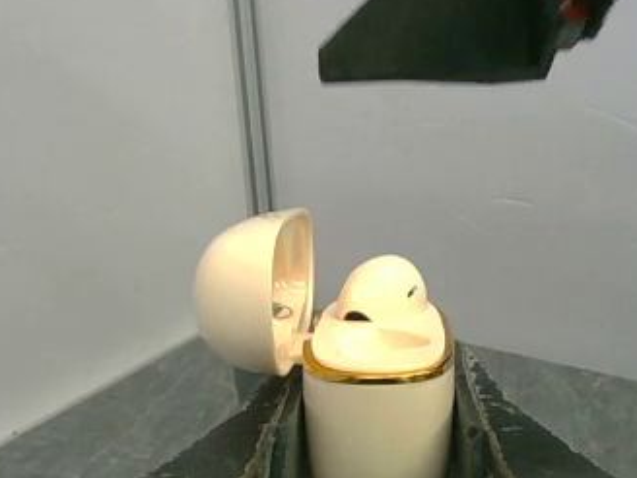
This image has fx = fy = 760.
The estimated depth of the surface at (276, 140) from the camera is 102.2 centimeters.
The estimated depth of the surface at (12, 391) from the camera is 80.0 centimeters.
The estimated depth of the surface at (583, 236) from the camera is 80.5 centimeters.
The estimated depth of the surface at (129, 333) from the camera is 91.5 centimeters.
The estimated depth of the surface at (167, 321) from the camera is 96.3 centimeters.
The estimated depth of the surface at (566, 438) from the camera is 68.2 centimeters.
